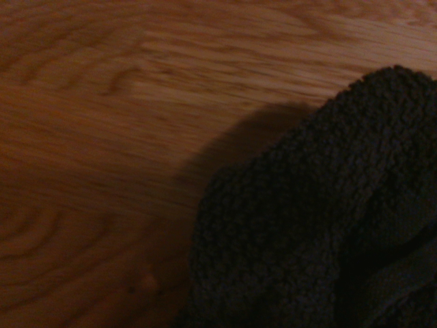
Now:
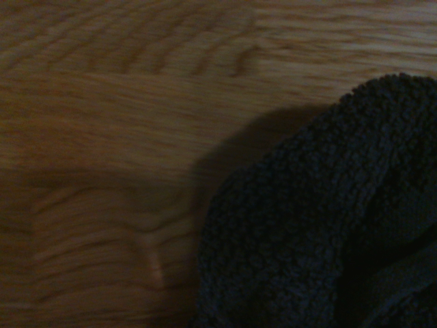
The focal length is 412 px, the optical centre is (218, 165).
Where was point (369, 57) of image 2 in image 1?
[249, 92]
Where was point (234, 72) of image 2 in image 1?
[105, 90]
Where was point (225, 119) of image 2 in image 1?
[87, 138]
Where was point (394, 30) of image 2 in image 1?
[279, 67]
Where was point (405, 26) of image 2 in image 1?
[291, 64]
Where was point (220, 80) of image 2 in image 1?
[88, 97]
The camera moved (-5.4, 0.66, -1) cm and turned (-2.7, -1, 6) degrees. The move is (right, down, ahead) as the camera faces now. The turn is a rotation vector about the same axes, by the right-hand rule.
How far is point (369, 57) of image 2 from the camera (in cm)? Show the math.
Same point in image 1: (249, 92)
Lens distortion: small
With the camera's turn undone = (249, 92) rotated by (2.7, 1, -6) degrees = (248, 68)
Shift in x = 248 − 369 = -121 px
Pixels from centre = 248 − 218 = 30 px
Depth = (focal length × move right − pixels from centre × move ahead) ÷ shift = (412 × (-5.4) − 30 × (-1)) ÷ (-121) = (-2224.8 − (-30)) ÷ (-121) = -2194.8 ÷ (-121) = 18.1 cm
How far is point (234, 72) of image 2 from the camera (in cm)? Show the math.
Same point in image 1: (105, 90)
Lens distortion: small
With the camera's turn undone = (105, 90) rotated by (2.7, 1, -6) degrees = (103, 82)
Shift in x = 103 − 234 = -131 px
Pixels from centre = 103 − 218 = -115 px
Depth = (focal length × move right − pixels from centre × move ahead) ÷ shift = (412 × (-5.4) − (-115) × (-1)) ÷ (-131) = (-2224.8 − 115) ÷ (-131) = -2339.8 ÷ (-131) = 17.9 cm
